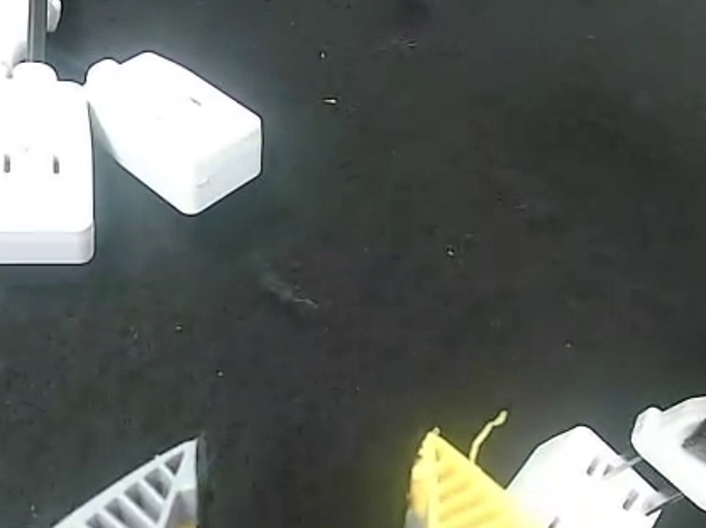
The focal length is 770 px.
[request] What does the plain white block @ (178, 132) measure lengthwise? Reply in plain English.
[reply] I make the plain white block @ (178, 132) about 6 cm.
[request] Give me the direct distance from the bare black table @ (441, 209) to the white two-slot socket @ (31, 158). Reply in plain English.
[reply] Looks like 13 cm.
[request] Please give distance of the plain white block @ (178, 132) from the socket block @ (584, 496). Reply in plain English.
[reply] The distance is about 14 cm.
